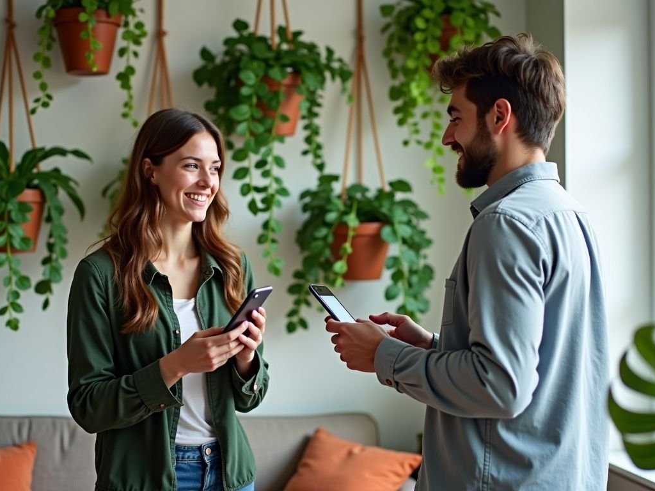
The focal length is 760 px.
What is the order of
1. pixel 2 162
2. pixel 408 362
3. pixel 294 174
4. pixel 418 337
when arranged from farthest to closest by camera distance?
pixel 294 174 > pixel 2 162 > pixel 418 337 > pixel 408 362

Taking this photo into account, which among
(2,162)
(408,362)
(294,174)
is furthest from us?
(294,174)

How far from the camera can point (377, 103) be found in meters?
3.06

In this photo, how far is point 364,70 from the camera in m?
3.03

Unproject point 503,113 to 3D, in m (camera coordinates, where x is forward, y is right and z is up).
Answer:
(1.39, 0.32, 0.24)

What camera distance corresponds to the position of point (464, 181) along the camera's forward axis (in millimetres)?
1449

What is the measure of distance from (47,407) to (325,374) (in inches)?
41.7

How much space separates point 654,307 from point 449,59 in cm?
169

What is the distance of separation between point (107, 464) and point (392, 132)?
187cm

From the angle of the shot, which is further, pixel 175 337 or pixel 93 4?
pixel 93 4

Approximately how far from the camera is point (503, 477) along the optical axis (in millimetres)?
1283

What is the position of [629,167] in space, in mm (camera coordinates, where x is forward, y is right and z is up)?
(2751, 1075, 277)

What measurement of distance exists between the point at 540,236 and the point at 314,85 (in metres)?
1.59

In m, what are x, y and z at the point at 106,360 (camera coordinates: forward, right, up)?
(1.63, -0.48, -0.25)

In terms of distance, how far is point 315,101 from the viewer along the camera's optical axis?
2762 millimetres

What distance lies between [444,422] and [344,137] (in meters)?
1.84

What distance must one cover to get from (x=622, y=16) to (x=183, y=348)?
6.75ft

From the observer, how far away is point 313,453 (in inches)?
106

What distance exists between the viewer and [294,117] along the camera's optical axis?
9.12ft

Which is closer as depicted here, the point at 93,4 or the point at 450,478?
the point at 450,478

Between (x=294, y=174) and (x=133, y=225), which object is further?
(x=294, y=174)

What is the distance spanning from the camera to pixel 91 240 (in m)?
2.85

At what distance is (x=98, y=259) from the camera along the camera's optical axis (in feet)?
5.52
